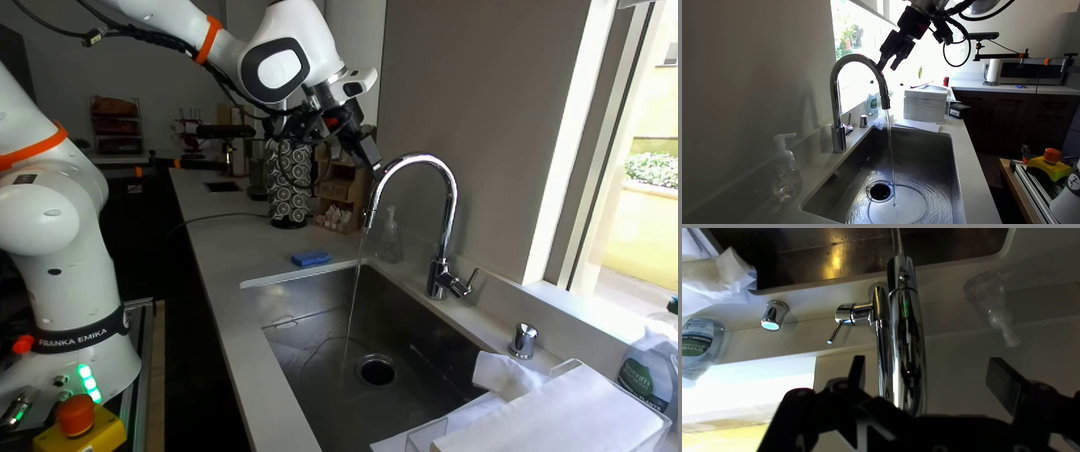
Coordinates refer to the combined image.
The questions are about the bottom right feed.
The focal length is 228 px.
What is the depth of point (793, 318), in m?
0.57
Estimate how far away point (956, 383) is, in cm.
46.6
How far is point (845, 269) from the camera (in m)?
0.54
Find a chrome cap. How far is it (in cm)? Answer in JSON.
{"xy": [775, 315], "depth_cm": 51.1}
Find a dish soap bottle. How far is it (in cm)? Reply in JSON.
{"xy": [699, 340], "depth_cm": 51.0}
